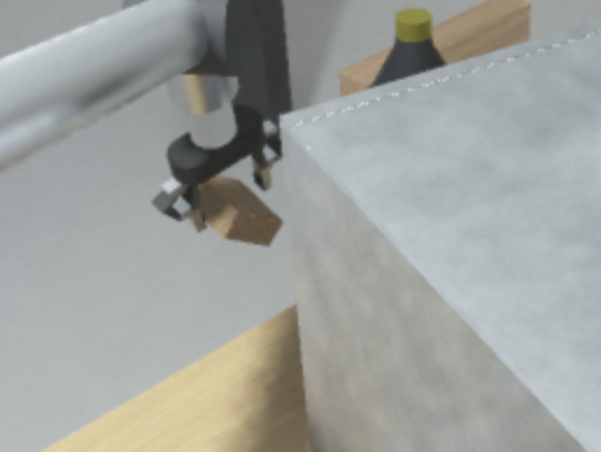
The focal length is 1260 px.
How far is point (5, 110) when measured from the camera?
67.7 centimetres

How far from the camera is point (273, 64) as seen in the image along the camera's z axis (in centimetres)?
275.8

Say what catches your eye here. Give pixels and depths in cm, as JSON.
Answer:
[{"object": "box", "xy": [236, 210], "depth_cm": 114.9}]

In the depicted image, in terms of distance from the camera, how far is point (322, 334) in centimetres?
94.4

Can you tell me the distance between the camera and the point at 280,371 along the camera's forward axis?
115.8 cm

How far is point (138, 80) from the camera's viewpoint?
2.796 feet

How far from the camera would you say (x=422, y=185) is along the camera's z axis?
0.81 metres
